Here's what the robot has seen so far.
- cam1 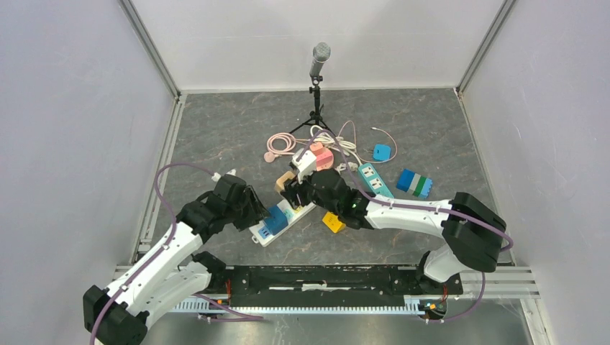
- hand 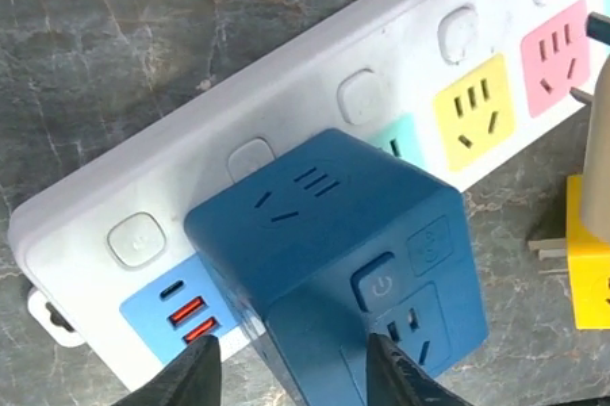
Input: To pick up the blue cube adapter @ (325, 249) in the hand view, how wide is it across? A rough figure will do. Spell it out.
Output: Fifty-nine millimetres.
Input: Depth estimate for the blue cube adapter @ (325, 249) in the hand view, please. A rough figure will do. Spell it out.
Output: One hundred forty millimetres.
